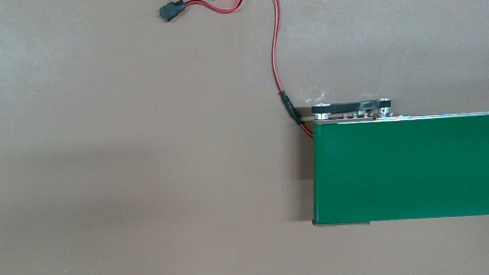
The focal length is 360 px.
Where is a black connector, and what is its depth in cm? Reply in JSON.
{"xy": [171, 10], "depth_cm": 52.2}
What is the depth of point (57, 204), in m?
0.599
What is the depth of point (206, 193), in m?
0.592
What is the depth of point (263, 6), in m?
0.529
